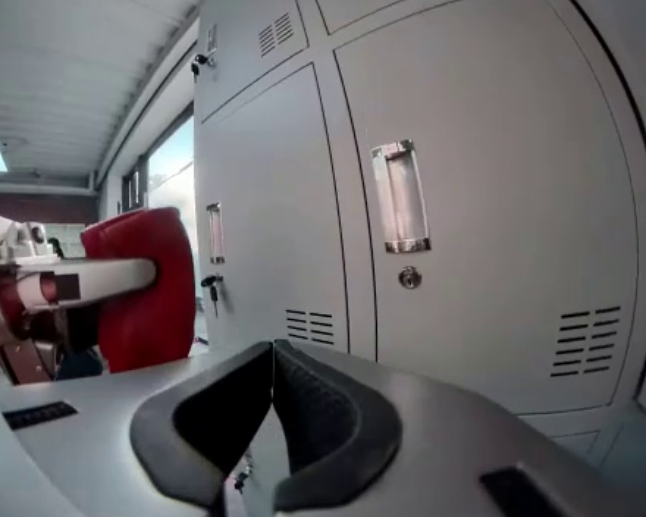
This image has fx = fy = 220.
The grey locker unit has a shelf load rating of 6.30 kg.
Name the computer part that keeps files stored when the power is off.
The storage drive (SSD or hard disk)
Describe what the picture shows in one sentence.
A gripper with black fingers is in front of a bank of grey metal lockers, with a red object and a bright window to the left.
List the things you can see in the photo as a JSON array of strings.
["grey metal lockers", "locker handles", "locks", "keys", "vent slots", "black gripper fingers", "red padded object", "window", "ceiling"]
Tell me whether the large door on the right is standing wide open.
No, it's closed.
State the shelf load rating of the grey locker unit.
6.30 kg
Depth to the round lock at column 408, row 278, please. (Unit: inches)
8.4
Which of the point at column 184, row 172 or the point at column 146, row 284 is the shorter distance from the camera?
point at column 146, row 284
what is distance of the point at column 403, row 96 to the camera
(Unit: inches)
7.4
